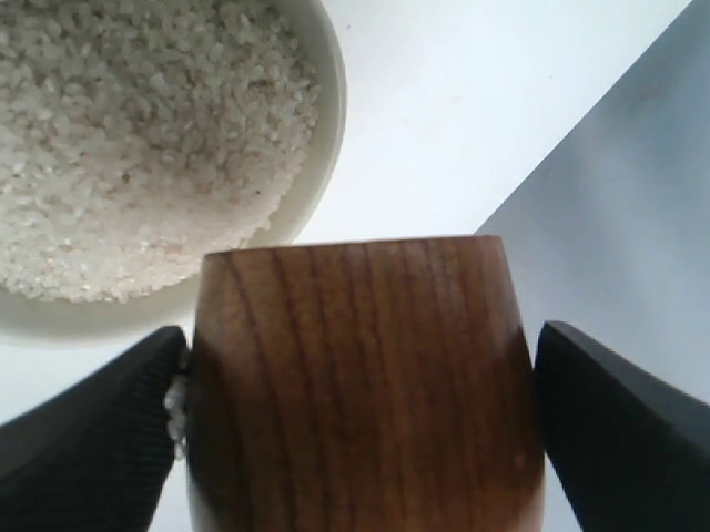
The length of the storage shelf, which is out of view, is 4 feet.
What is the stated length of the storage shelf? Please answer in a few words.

4 feet

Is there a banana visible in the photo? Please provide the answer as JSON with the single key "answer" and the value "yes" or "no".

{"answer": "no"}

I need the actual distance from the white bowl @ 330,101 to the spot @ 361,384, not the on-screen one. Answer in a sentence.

In the real scene, the white bowl @ 330,101 and the spot @ 361,384 are separated by 112 mm, point to point.

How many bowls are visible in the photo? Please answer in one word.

One

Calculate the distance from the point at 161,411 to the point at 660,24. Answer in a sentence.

The distance from the point at 161,411 to the point at 660,24 is 418 mm.

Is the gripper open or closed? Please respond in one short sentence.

The gripper is partly open, with its jaws apart on either side of a brown wooden object.

